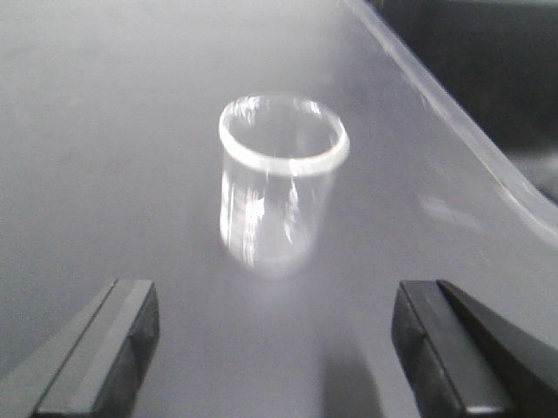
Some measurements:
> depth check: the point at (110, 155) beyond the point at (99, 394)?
Yes.
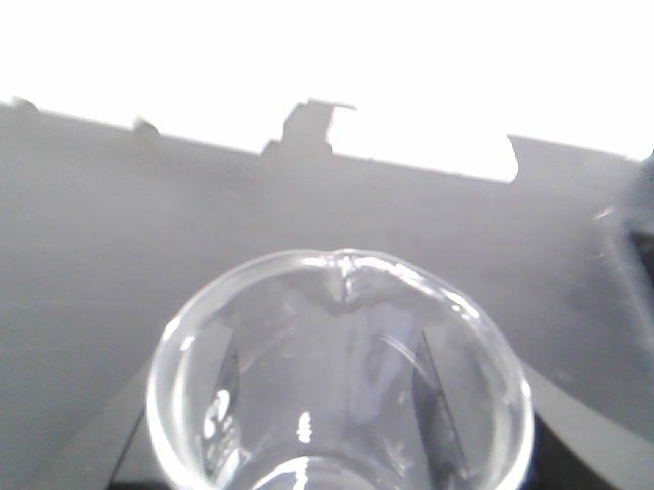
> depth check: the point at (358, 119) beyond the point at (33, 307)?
Yes.
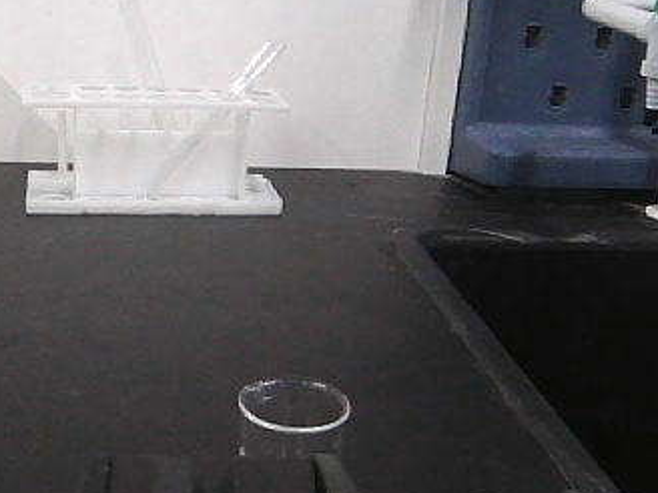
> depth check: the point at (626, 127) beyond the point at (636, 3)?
Yes.
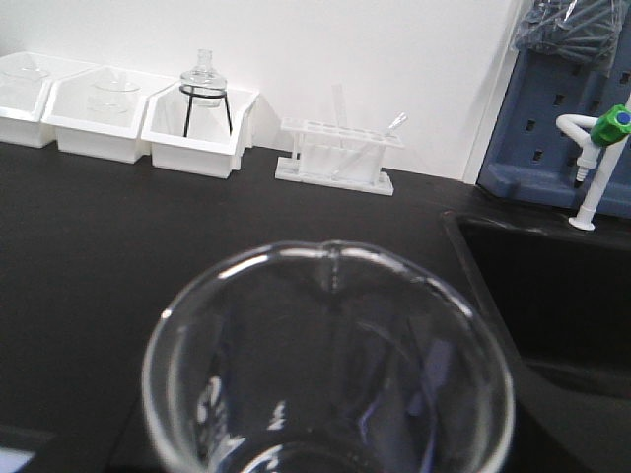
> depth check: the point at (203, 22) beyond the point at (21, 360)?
Yes.
